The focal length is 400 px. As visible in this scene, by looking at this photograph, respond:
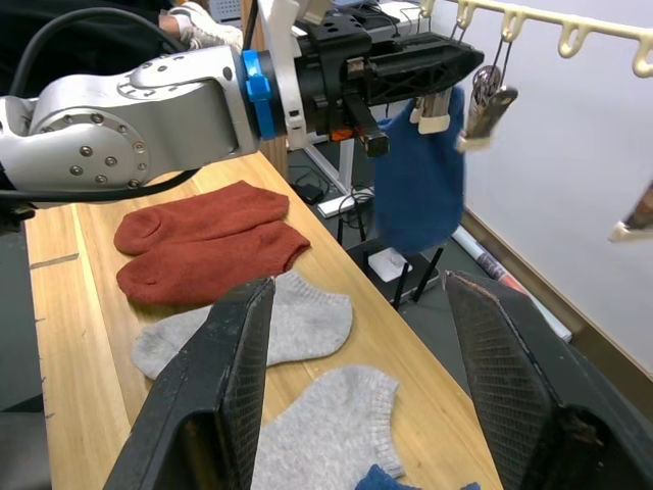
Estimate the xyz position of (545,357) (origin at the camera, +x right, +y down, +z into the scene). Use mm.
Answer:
(35, 18, 64)

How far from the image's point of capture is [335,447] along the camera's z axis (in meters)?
0.287

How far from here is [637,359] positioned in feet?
3.153

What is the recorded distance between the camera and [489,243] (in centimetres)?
127.9

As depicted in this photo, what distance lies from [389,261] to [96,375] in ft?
3.133

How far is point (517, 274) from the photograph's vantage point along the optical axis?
3.945 feet

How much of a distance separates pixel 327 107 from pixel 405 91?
52 mm

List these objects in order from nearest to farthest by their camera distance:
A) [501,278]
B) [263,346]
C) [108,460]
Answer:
[263,346] < [108,460] < [501,278]

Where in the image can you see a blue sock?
(418, 178)

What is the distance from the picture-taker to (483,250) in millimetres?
1271

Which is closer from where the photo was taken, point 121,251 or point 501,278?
point 121,251

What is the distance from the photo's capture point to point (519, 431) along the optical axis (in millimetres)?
66

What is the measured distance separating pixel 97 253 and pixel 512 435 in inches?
17.94

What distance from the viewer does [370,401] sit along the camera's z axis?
31.3 centimetres

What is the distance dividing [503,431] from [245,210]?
42.5cm

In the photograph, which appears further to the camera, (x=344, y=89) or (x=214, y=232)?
(x=214, y=232)

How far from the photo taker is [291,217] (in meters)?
0.474

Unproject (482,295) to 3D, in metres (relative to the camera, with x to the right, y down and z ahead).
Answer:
(0.032, 0.011, 0.082)
